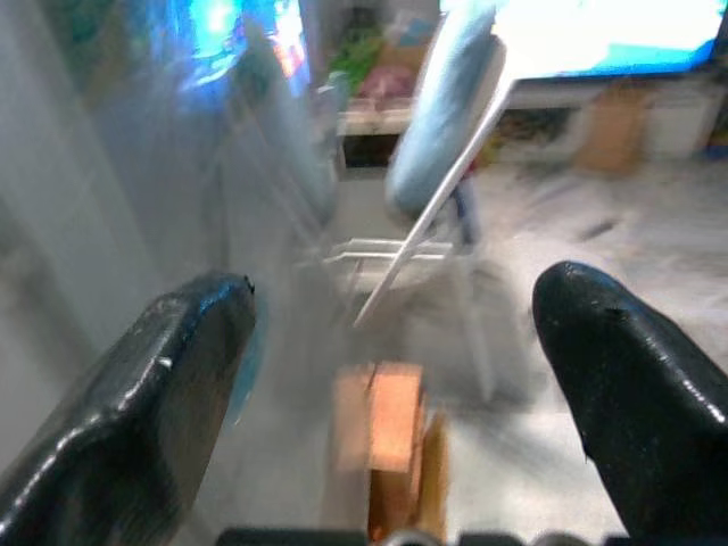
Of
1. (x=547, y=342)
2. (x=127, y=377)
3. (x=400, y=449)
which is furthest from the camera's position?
(x=400, y=449)

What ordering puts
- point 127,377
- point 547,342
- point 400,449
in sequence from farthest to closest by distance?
point 400,449, point 547,342, point 127,377

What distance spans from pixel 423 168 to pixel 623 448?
0.878 metres

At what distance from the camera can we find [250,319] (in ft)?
0.330

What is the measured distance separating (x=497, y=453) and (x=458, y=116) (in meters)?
0.697

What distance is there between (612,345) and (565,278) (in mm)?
24

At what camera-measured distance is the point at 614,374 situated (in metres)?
0.073

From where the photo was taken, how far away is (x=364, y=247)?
93.0 centimetres

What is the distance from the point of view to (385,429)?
0.842m

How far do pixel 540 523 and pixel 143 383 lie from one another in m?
0.988

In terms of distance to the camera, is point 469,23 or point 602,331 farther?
point 469,23

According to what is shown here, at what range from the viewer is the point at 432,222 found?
86.4 centimetres

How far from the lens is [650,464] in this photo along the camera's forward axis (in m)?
0.067

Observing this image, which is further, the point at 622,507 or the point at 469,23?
the point at 469,23

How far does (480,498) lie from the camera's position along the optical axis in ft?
2.998

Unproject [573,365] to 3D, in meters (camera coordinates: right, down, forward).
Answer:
(0.038, 0.017, 0.086)

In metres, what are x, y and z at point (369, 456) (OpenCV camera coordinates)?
(0.002, 0.321, 0.803)

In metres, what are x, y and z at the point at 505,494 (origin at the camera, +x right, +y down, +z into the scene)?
(0.273, 0.441, 0.915)

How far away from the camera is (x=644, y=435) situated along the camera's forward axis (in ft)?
0.221

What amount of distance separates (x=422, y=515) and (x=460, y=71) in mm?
836

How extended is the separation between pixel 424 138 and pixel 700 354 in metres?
0.875

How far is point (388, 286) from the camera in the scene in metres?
0.919

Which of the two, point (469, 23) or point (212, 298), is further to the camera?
point (469, 23)
